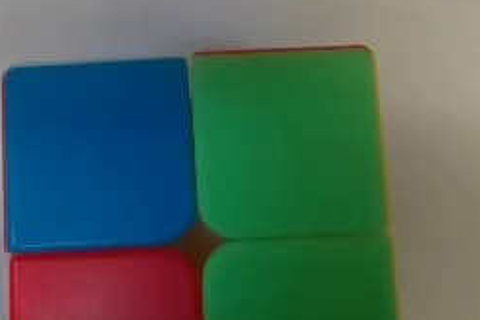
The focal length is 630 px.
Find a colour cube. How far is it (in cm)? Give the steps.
Location: (203, 307)
Edges: (10, 262), (387, 242)
Apparent size = sqrt((387 - 10)^2 + (262 - 242)^2) = 378 px
Physical size ≈ 4.8 cm
Distance from the camera = focal length * physical size / apparent size = 630 * 4.8 / 378 = 8.0 cm
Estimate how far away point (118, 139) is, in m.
0.082
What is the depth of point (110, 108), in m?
0.083
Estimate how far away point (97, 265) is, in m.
0.079
